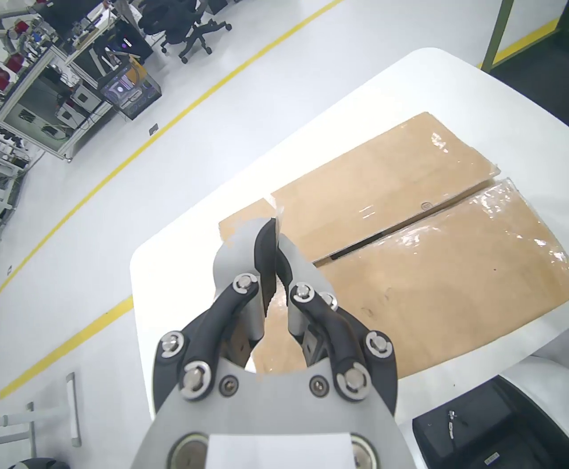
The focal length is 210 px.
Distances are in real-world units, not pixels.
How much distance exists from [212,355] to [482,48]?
6.636 ft

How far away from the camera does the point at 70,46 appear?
6.364 ft

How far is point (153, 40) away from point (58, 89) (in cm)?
157.6

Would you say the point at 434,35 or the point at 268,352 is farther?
the point at 434,35

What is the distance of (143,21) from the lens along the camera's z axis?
7.231 feet

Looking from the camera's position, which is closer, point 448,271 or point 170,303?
point 448,271

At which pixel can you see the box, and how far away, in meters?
(400, 249), 0.214 meters

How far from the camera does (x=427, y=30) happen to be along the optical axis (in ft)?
4.242

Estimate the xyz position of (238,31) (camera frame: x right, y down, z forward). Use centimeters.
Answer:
(-42.2, -223.3, 217.6)

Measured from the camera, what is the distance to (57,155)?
2.620 meters

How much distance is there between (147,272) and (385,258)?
1.957ft

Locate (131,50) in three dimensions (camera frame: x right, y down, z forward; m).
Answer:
(-2.095, -2.679, 2.814)

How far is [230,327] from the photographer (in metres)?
0.079

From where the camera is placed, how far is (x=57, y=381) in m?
1.430

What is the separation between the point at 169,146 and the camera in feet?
6.137

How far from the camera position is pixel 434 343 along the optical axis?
0.182m

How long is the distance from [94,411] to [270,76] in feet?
8.833

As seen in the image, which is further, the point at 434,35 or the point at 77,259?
the point at 77,259
